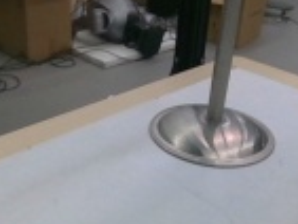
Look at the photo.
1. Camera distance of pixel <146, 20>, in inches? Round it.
103 in.
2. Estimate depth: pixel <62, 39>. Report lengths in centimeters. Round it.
247 cm.
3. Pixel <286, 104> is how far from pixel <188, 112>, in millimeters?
161 mm.
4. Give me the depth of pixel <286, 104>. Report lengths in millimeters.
648 mm.
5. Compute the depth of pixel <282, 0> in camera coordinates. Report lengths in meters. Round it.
4.23 m.
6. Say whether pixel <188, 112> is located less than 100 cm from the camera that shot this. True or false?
True.
